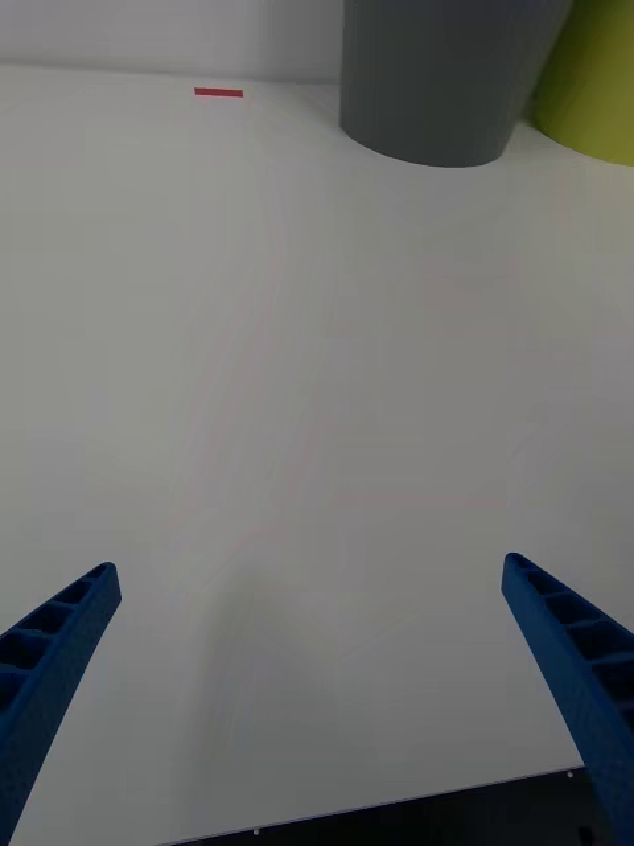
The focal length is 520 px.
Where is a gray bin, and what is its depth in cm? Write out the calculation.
Position in the image: (445, 83)
Edges: (342, 83), (535, 83)
Apparent size = 535 − 342 = 193 px
Actual size ≈ 15.7 cm
Distance = focal length × actual size ÷ apparent size = 520 × 15.7 ÷ 193 = 42.3 cm
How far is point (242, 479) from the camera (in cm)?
22.2
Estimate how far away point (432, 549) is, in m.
0.21
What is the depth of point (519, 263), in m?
0.35
